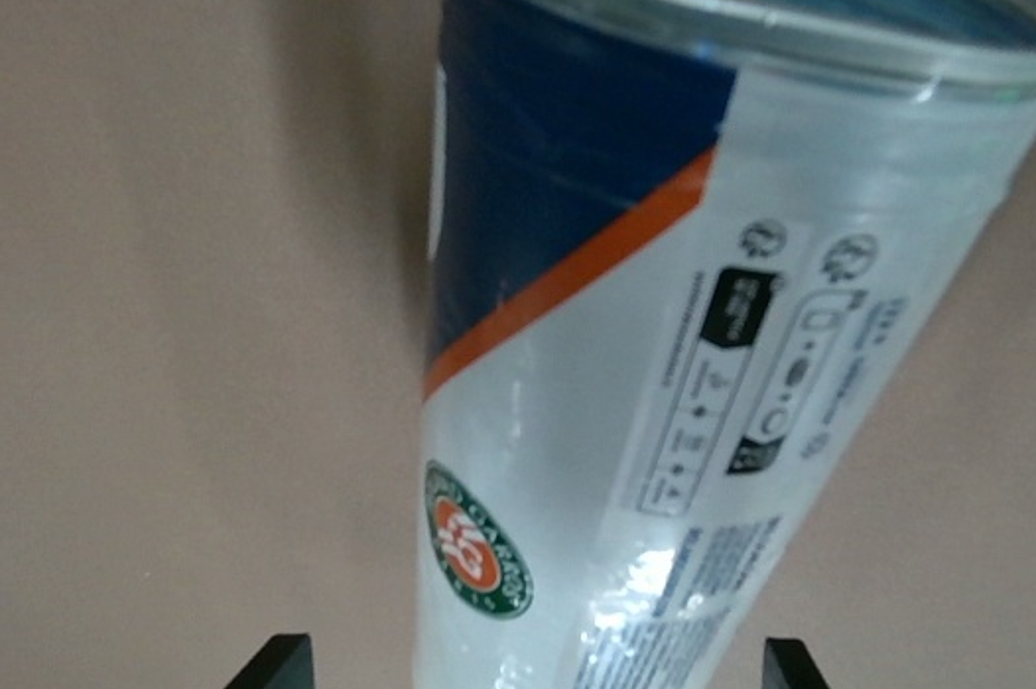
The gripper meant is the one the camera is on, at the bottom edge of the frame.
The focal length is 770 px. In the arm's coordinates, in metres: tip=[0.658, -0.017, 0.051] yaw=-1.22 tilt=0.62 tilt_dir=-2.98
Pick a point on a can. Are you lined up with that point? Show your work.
Can: at (733, 136)
Going straight down, the gripper lands at: (537, 680)
Offset right in the image: about 0.027 m
Offset up in the image: about 0.127 m
Image right, in the arm's axes = (cos(yaw), sin(yaw)) = (cos(-1.22), sin(-1.22)) = (0.344, -0.939)
Image up, in the arm's axes = (-sin(yaw), cos(yaw)) = (0.939, 0.344)
Move = offset right * image right + offset up * image up = 0.027 * (0.344, -0.939) + 0.127 * (0.939, 0.344) = (0.129, 0.018) m
New position = tip + move = (0.658, -0.017) + (0.129, 0.018) = (0.787, 0.001) m
Length of the move = sqrt(0.129^2 + 0.018^2) = 0.130 m
Lined up (within 0.02 m)? 0.130 >= 0.02, so no
